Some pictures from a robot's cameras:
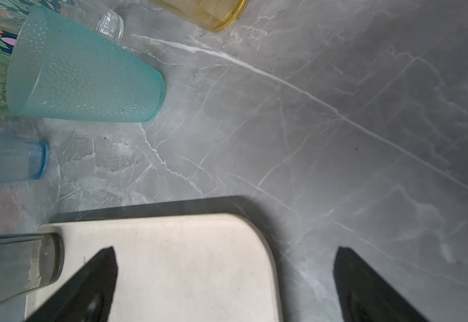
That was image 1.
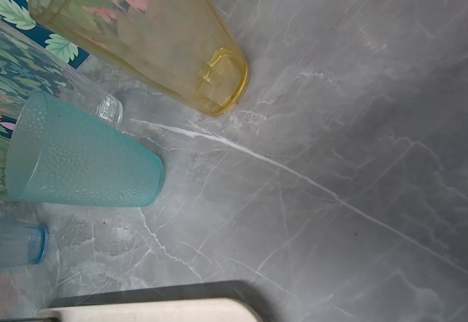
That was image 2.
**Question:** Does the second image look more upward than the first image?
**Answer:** yes

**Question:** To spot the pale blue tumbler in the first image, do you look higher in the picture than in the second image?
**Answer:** yes

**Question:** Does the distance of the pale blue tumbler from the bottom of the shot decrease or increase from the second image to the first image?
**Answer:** increase

